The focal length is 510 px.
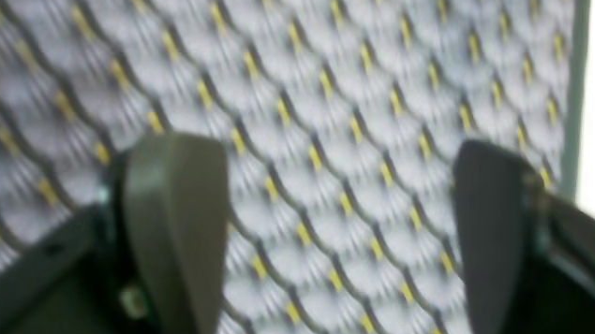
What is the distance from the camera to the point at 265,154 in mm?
257

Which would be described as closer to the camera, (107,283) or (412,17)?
(107,283)

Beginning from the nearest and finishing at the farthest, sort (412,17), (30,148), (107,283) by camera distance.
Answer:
(107,283) → (30,148) → (412,17)

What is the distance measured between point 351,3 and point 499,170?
0.20 m

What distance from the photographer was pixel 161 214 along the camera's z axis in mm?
83

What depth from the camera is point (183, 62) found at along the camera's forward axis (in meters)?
0.25

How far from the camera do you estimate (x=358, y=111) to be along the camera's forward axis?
268 mm

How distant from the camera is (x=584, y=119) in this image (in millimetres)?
290

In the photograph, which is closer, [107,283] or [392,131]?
[107,283]

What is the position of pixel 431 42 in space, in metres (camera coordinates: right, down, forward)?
(0.073, -0.066, 0.277)

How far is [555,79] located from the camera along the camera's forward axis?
0.29m

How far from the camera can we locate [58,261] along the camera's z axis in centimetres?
7.9

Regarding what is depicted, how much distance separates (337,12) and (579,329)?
0.740ft

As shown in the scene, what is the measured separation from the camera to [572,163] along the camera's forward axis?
0.29 metres

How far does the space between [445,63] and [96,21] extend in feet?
0.57

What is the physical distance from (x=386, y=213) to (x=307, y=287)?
2.20 inches

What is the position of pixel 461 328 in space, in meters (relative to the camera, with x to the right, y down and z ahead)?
(0.088, 0.087, 0.262)

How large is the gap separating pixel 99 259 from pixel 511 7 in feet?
0.91

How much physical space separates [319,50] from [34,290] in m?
0.21

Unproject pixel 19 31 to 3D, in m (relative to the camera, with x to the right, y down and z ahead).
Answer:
(-0.120, -0.058, 0.240)

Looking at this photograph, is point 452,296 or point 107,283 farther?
point 452,296

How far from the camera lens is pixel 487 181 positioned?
0.314 ft

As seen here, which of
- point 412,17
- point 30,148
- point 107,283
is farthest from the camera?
point 412,17
